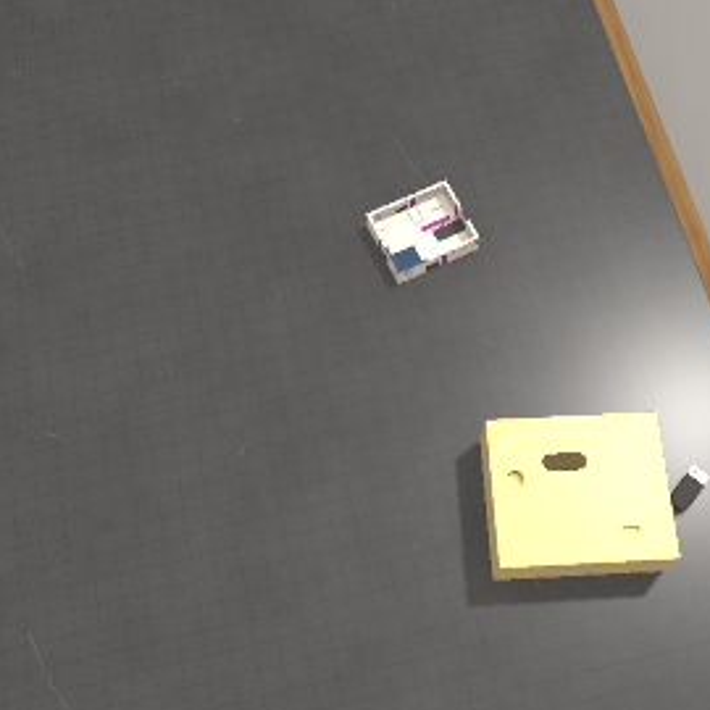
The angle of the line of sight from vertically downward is 21°.
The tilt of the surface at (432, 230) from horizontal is 0°.
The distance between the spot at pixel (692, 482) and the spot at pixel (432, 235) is 0.290 m.
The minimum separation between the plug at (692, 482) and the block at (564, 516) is 0.011 m.
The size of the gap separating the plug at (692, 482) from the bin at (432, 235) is 0.247 m.
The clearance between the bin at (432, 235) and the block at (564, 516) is 0.148 m.
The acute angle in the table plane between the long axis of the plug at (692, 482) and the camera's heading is 45°.
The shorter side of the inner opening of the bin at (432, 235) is 0.056 m.
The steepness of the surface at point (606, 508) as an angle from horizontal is 0°.
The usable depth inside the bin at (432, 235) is 0.018 m.
